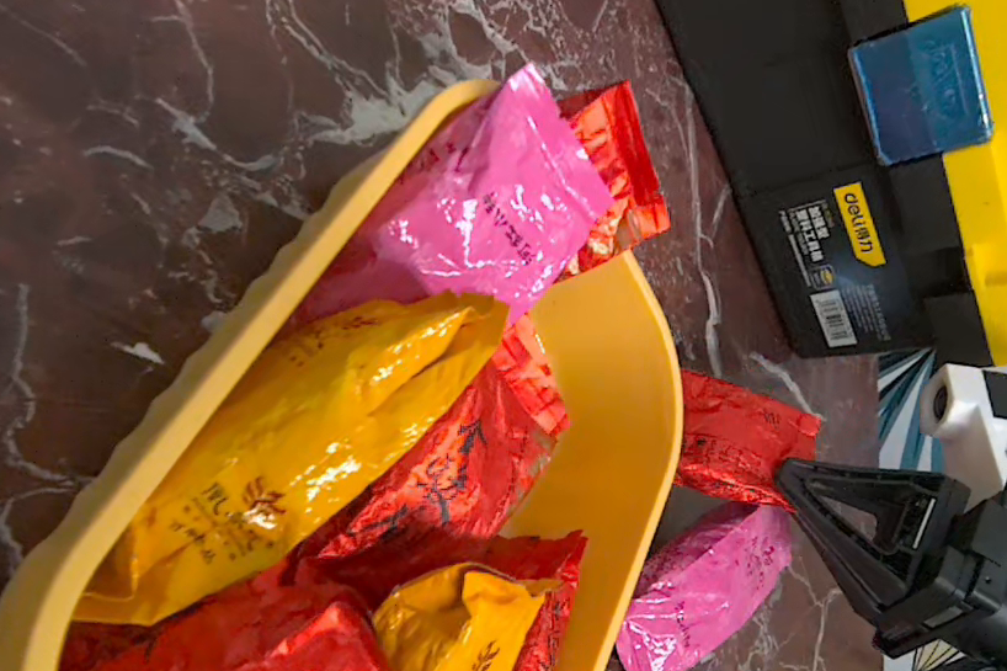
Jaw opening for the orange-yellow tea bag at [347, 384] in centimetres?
Approximately 3.5 cm.
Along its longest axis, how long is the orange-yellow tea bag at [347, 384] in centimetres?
Approximately 10.3 cm.
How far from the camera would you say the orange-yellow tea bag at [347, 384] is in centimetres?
Approximately 19.4 cm.
